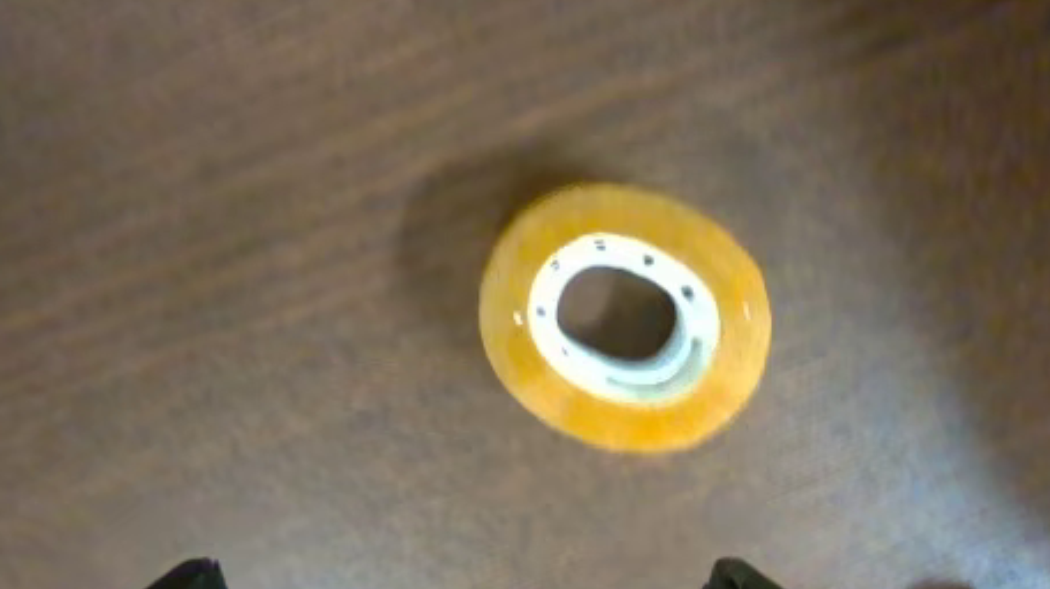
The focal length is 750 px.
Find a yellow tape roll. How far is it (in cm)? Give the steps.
Pixel: (648, 406)
Endpoints: (488, 265), (761, 374)
Span in pixels = √((761 − 488)² + (374 − 265)²) = 294 px
True span ≈ 5.8 cm
Depth = focal length × true span / span in pixels = 750 × 5.8 / 294 = 14.8 cm
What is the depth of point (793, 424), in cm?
17.0
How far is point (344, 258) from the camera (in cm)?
16.5
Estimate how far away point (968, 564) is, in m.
0.175
